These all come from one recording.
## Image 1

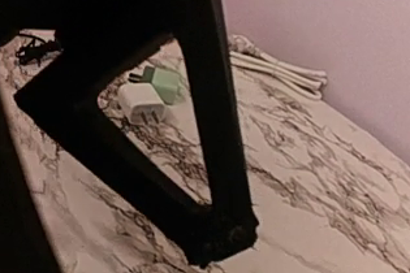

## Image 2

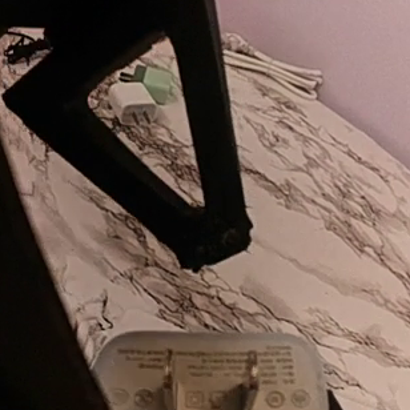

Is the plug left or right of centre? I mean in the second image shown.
left
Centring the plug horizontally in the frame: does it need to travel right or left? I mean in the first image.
right
